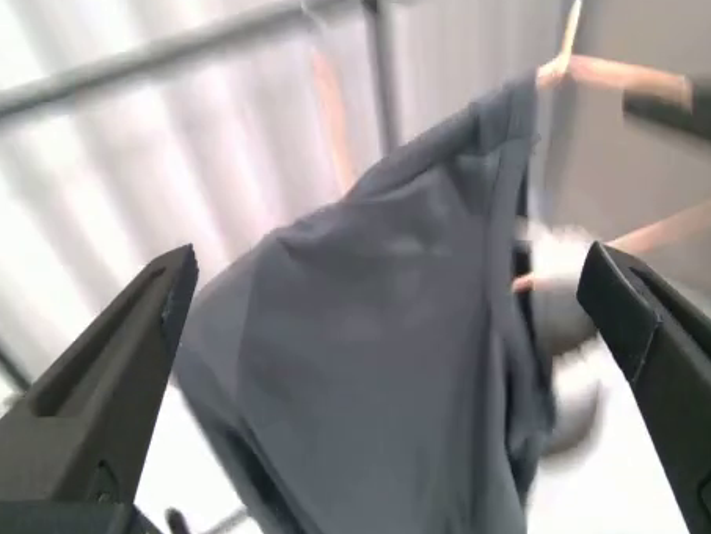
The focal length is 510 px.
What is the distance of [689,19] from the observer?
1.377 m

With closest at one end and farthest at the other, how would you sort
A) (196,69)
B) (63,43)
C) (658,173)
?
(63,43) → (196,69) → (658,173)

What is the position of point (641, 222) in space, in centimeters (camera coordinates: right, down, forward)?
(95.6, -14.9, 171.6)

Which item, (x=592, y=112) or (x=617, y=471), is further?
(x=592, y=112)

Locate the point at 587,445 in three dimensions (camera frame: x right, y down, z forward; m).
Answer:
(0.594, 0.457, 1.301)

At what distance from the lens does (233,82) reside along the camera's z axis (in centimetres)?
128.0

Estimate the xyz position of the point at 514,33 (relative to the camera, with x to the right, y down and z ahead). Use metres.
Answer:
(0.540, -0.794, 1.749)

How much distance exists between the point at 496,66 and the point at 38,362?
1699mm

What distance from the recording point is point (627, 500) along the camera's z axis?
118.9 cm

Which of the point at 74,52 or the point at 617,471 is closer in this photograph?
the point at 74,52

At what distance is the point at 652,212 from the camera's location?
168.4 centimetres

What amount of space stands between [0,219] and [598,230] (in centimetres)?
183.4

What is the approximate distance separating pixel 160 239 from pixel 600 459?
4.151 ft

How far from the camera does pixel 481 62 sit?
68.30 inches

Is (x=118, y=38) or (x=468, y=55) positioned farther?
(x=468, y=55)

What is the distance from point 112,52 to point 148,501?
3.694 ft

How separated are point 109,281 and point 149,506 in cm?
61.3

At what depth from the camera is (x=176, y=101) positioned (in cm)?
122.3

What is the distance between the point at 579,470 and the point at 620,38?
1248 millimetres

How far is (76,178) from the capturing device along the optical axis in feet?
3.827

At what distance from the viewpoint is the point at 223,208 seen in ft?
4.674

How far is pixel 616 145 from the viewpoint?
1686 mm

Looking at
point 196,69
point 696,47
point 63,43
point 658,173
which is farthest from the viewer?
point 658,173
